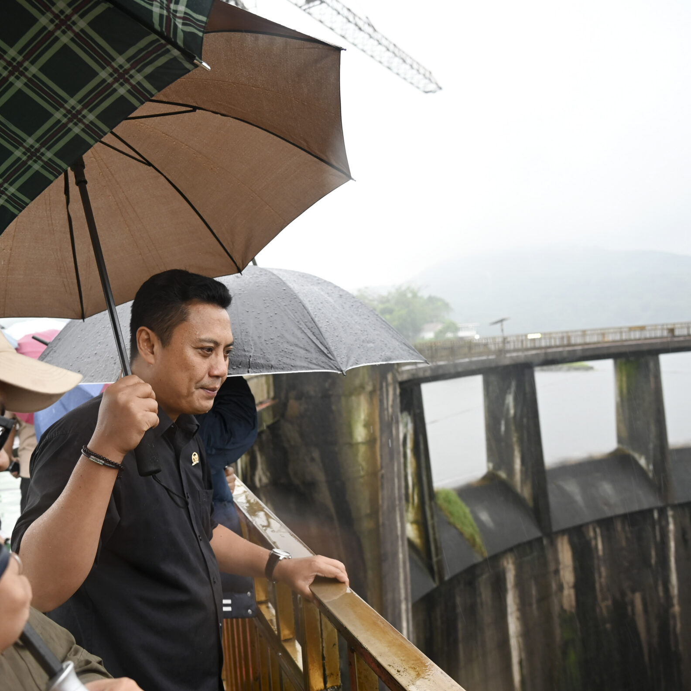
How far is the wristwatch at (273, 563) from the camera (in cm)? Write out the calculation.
Endpoints: (288, 551), (267, 580)
Actual size: about 6.5 cm
Size in the image = sqrt((288 - 267)^2 + (580 - 551)^2) = 36 px
Focal length: about 740 px
Depth = focal length * actual size / size in the image = 740 * 6.5 / 36 = 133.6 cm
